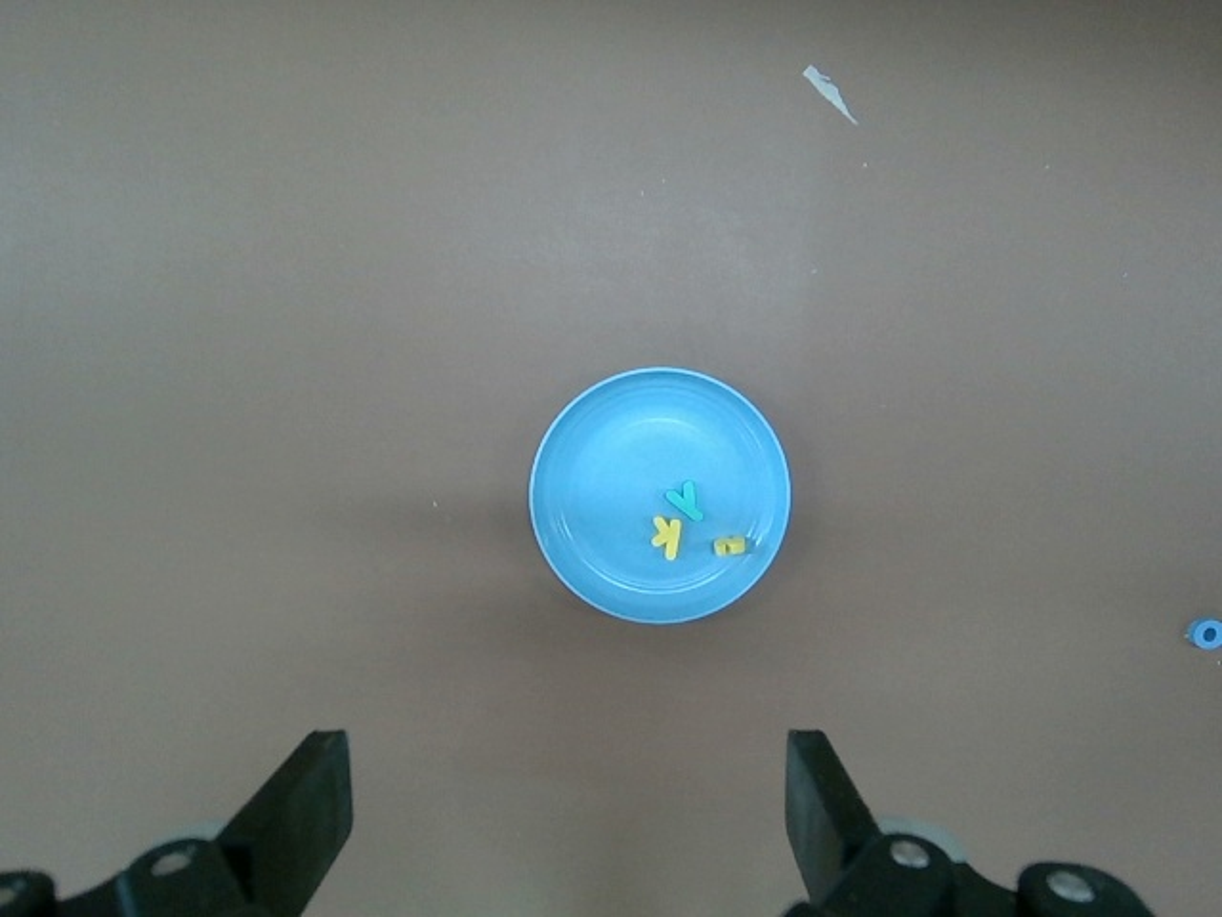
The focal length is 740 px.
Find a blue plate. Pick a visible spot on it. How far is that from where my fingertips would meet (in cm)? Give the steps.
Where the fingertips would meet: at (570, 746), depth ≈ 16.4 cm
Blue plate: at (669, 444), depth ≈ 57.6 cm
Forward = object depth - fingertip depth = 57.6 - 16.4 = 41.2 cm
Right of the fingertips ≈ 5.1 cm
Down from the fingertips ≈ -8.0 cm
Straight-line distance = √(forward² + right² + down²) = √(41.2² + 5.1² + (-8.0)²) = 42.3 cm
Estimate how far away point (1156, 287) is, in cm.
55.4
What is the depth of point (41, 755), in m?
0.633
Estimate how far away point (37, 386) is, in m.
0.588
